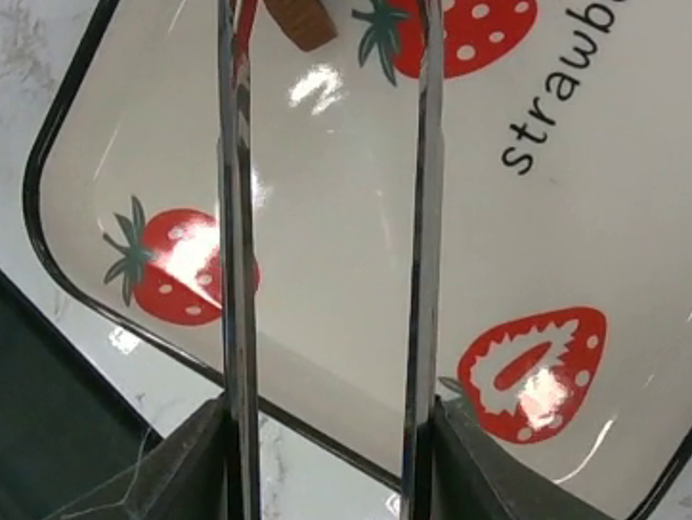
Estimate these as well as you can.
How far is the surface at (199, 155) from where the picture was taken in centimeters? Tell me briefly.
The estimated depth of the surface at (199, 155) from the camera is 29.2 centimeters.
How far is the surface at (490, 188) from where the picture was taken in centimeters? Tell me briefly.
The estimated depth of the surface at (490, 188) from the camera is 27.6 centimeters.
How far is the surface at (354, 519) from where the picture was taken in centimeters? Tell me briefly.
The estimated depth of the surface at (354, 519) from the camera is 29.2 centimeters.
